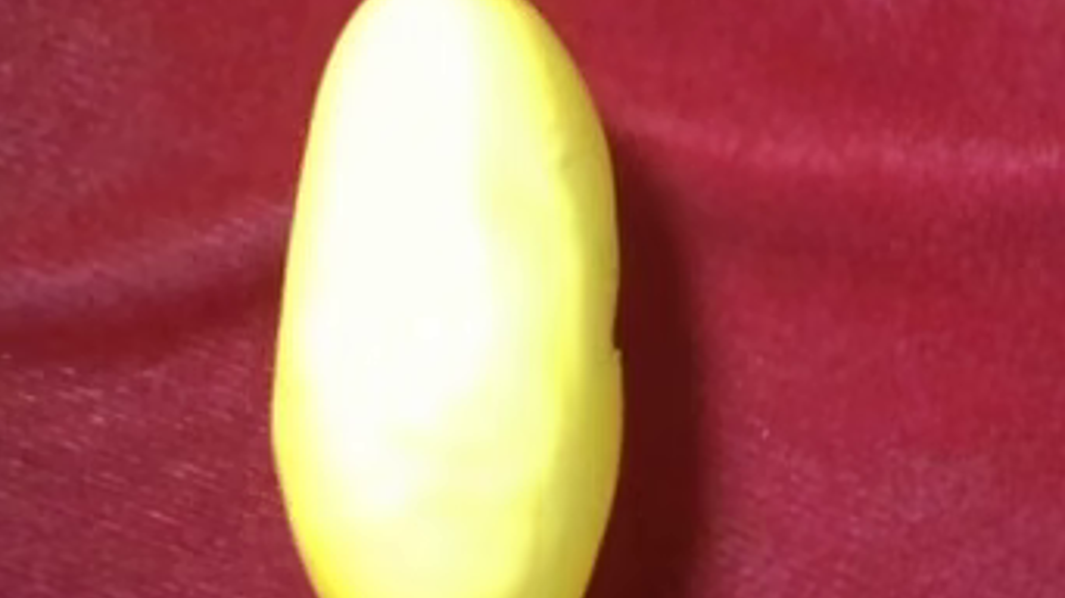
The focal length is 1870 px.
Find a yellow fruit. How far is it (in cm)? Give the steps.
Position in the image: (446, 409)
Endpoints: (278, 339), (611, 339)
Size in pixels = 611 - 278 = 333 px
Physical size ≈ 5.4 cm
Depth = focal length × physical size / size in pixels = 1870 × 5.4 / 333 = 30.3 cm
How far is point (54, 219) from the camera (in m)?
0.356
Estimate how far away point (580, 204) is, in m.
0.311
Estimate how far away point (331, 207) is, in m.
0.302
